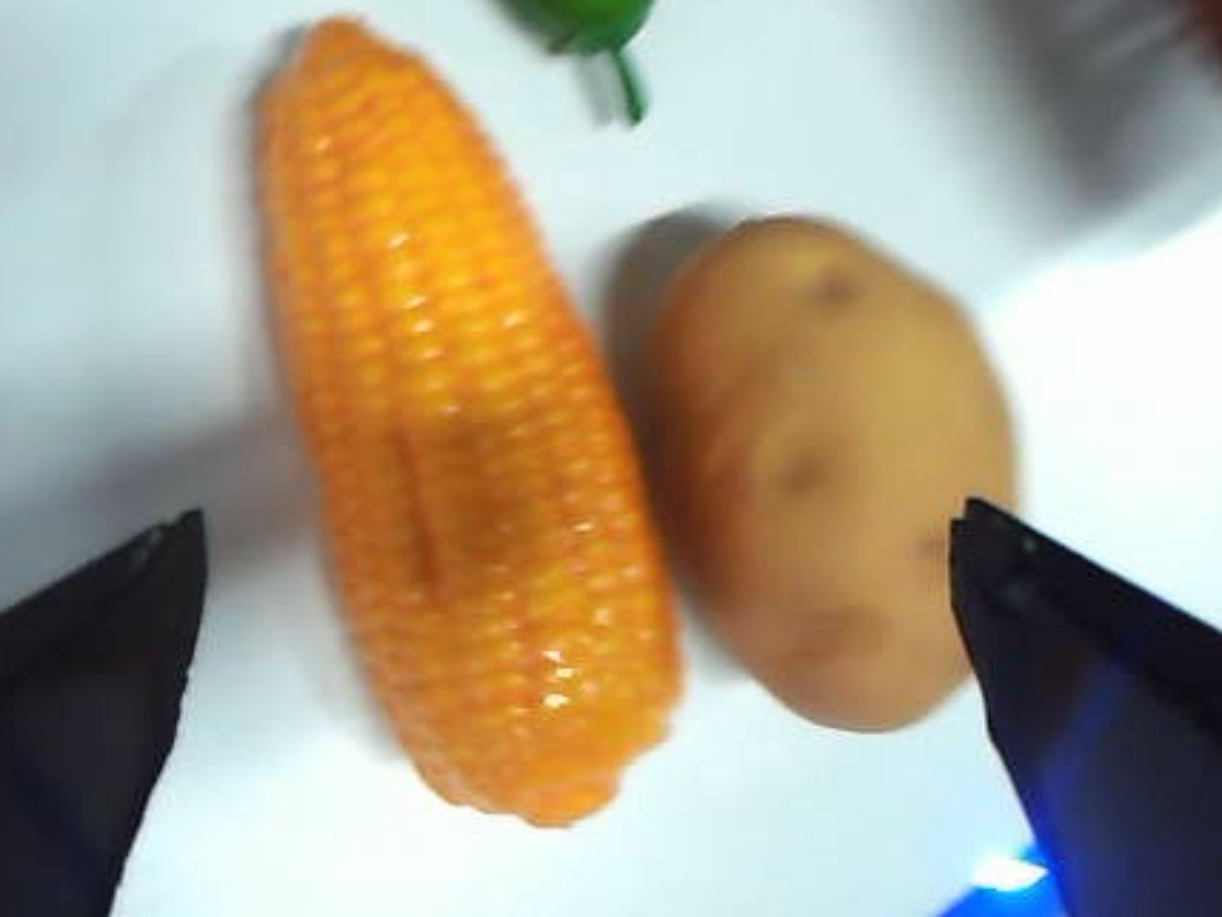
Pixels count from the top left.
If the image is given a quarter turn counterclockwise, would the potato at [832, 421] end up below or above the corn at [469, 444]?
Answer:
above
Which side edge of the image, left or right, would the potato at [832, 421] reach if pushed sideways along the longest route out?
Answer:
left
